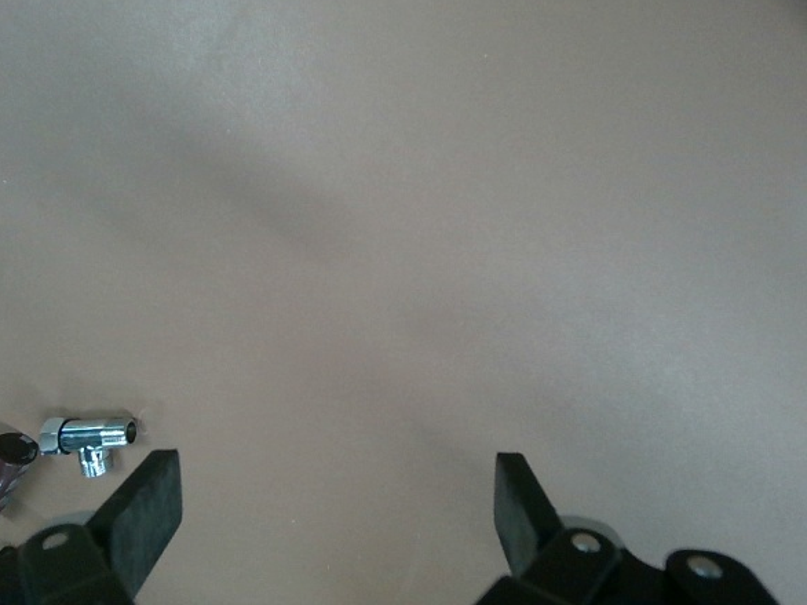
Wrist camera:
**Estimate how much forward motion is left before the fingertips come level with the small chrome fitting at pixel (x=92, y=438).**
~18.3 cm

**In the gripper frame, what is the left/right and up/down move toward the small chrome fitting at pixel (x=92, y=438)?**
17.4 cm to the left, 6.0 cm down

